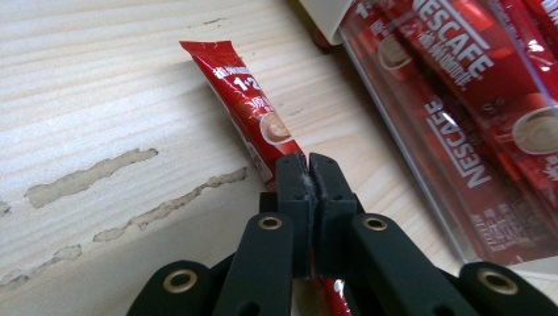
Prompt: The single red Nescafe coffee stick at pixel (246, 107) to point (186, 128), how far? I need it in m. No need to be exact.
Response: 0.04

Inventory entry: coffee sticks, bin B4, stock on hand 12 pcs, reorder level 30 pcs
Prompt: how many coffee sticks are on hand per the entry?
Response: The entry lists 12 pcs on hand.

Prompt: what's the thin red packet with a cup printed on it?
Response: instant coffee stick

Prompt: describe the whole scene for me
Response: A light wood-grain surface with some worn, chipped patches on the left. A black gripper comes in from the bottom, with a slim red sachet at its jaws. On the right, a clear container holds more red Nescafe packets.

Prompt: Please tell me the depth of point (75, 128) as seen from the camera. I need it in m. No need to be exact.
Response: 0.11

Prompt: how far apart point (55, 241) and point (91, 91)
I need it in m. No need to be exact.
Response: 0.06

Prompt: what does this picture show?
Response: A black two-jaw gripper is over a red stick packet on a pale wooden surface, next to a clear container of similar packets.

Prompt: How far is the single red Nescafe coffee stick at pixel (246, 107) from where the picture was taken? I need it in m. No need to be exact.
Response: 0.10

